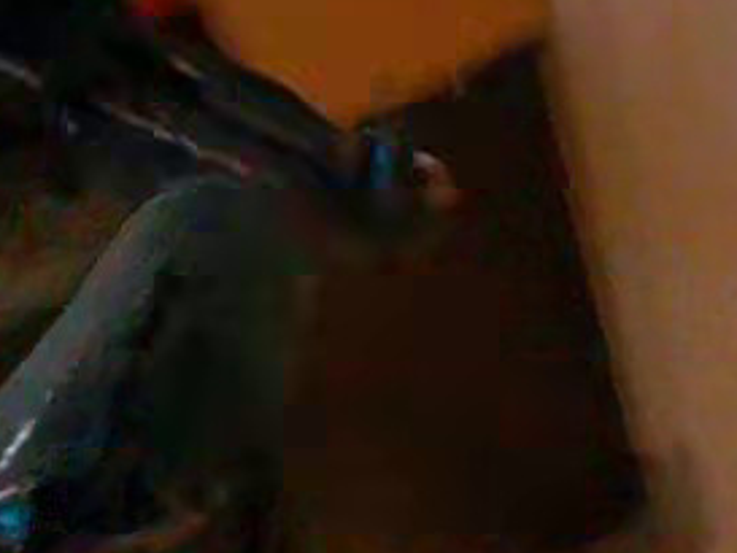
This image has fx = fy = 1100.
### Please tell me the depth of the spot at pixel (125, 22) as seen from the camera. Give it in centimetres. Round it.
23 centimetres

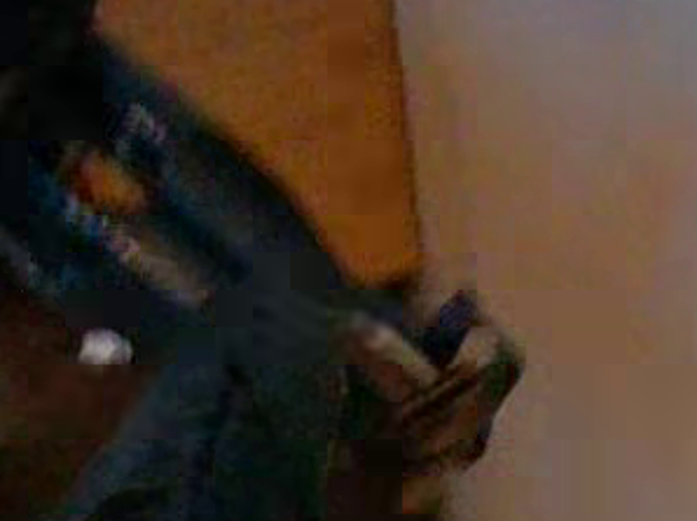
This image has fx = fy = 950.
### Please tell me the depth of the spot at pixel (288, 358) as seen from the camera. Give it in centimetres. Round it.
8 centimetres

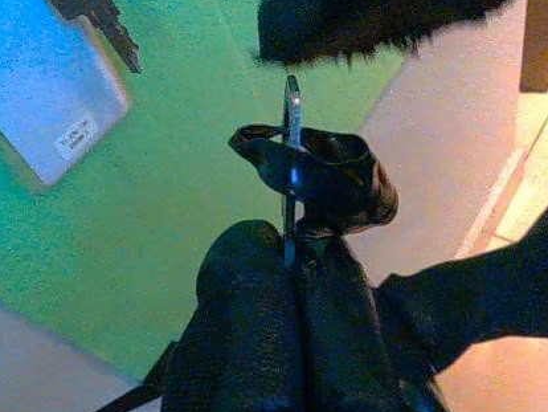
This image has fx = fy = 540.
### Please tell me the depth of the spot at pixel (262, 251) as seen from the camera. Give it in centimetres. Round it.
9 centimetres

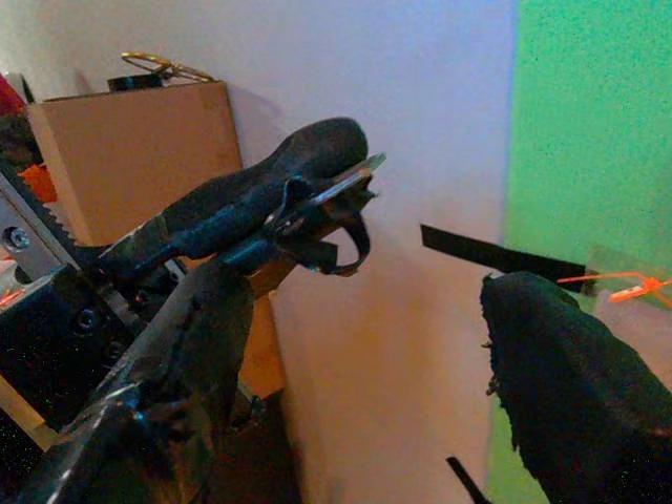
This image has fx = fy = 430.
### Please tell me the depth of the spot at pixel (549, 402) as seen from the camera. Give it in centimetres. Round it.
7 centimetres

